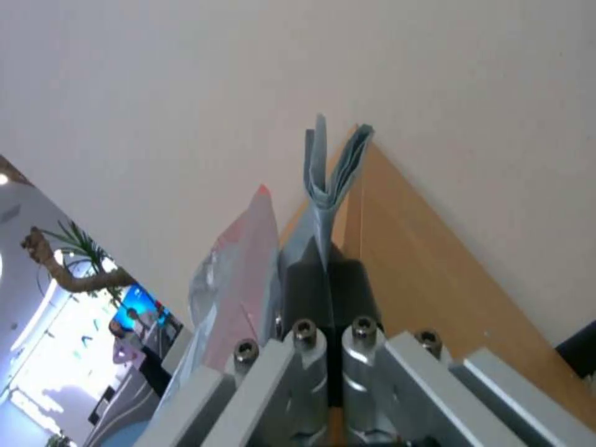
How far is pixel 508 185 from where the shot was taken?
1.344ft

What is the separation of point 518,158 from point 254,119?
0.360m

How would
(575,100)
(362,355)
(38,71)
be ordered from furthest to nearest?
(38,71) > (575,100) > (362,355)

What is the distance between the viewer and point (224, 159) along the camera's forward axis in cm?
46.1

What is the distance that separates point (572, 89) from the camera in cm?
36.4

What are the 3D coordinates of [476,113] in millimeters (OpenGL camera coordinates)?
(231, 107, -388)

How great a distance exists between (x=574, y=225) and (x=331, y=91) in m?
0.365

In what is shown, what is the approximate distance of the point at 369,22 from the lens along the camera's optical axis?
0.375 m

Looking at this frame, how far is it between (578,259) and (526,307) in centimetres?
8.3

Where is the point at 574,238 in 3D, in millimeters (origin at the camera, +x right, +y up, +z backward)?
(389, -16, -419)

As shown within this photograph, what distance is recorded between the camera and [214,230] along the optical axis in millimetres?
503

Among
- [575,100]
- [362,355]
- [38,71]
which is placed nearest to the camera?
[362,355]

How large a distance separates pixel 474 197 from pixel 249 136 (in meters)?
0.327

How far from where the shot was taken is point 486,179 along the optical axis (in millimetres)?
411

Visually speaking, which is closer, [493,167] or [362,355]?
[362,355]

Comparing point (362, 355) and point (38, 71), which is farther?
point (38, 71)

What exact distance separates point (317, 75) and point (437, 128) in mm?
168

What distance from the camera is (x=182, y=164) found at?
0.476 metres

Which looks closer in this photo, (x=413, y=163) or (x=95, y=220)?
(x=413, y=163)

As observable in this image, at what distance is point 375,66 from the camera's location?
388 millimetres

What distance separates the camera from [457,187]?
41.9cm

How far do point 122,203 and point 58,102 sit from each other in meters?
0.148

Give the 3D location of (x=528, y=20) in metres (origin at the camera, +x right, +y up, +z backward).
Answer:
(0.269, 0.177, -0.349)
